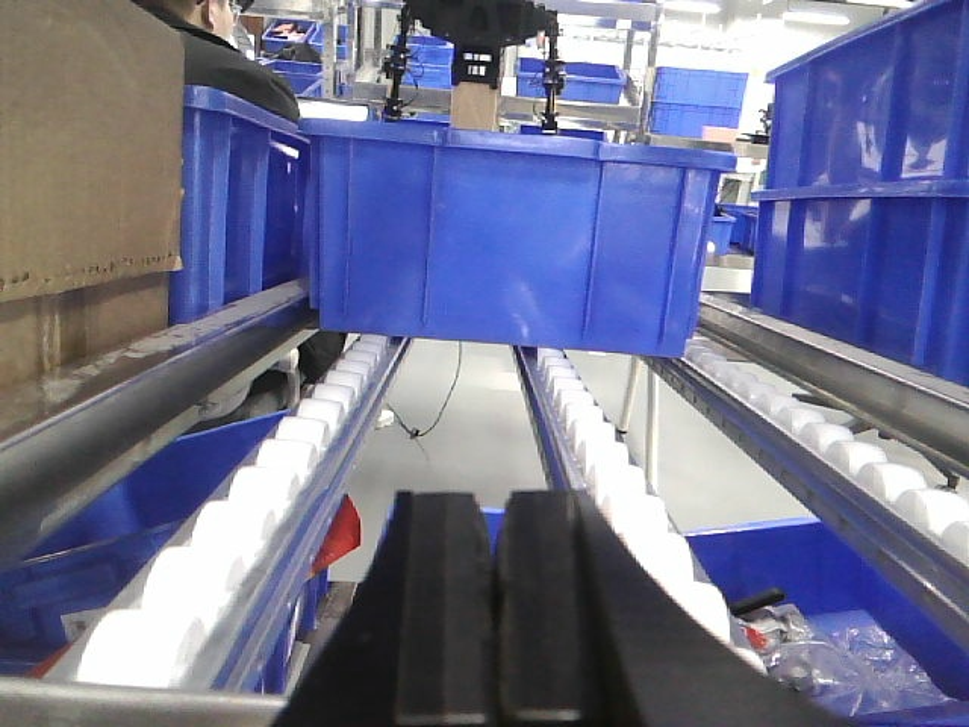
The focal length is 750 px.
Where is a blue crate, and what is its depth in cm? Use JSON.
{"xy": [500, 227], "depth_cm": 61.6}
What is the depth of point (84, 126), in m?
0.364
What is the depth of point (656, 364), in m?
0.694
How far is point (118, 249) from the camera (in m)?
0.418
